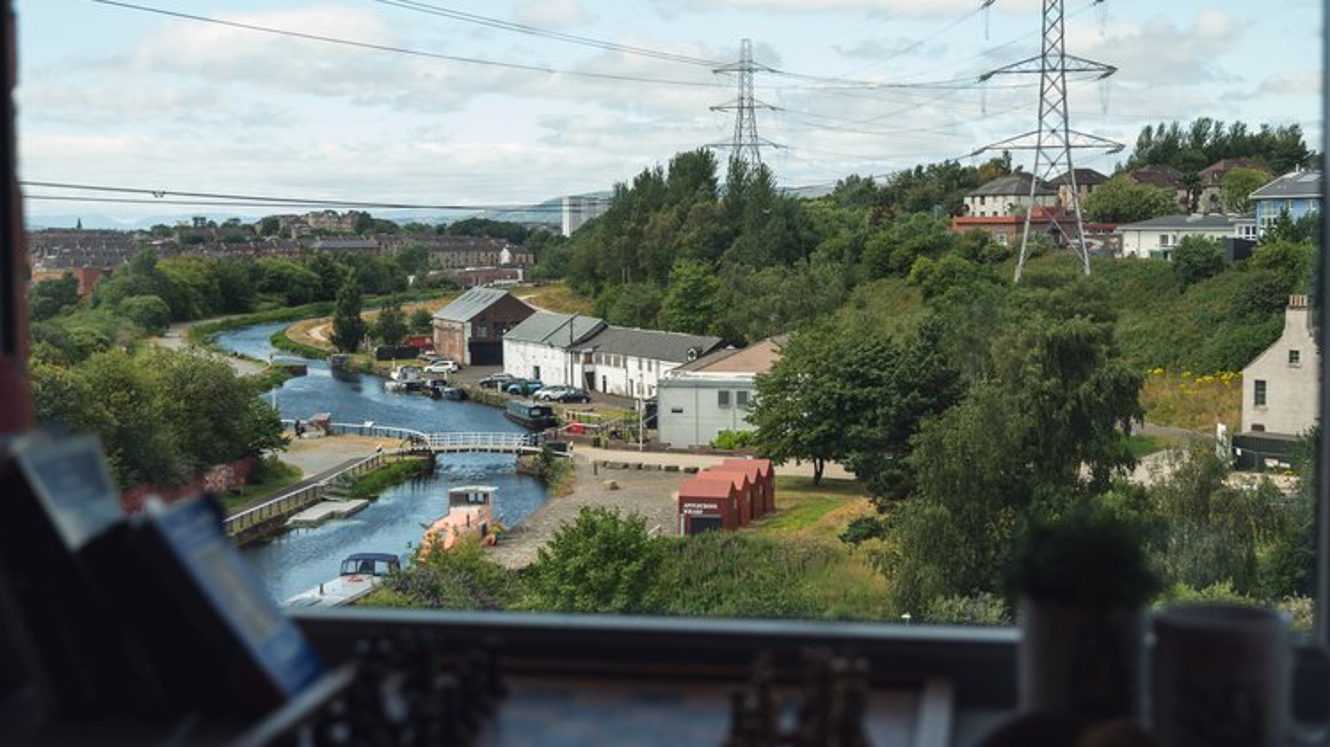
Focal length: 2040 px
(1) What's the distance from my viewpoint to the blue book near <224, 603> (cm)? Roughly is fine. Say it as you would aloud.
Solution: one hundred twenty-five centimetres
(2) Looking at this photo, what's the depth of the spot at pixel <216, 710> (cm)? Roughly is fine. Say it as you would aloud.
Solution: one hundred twenty-six centimetres
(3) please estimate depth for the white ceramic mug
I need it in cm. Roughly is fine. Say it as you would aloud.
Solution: one hundred fourteen centimetres
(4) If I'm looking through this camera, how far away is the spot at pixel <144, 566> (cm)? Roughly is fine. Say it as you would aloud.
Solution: one hundred twenty-five centimetres
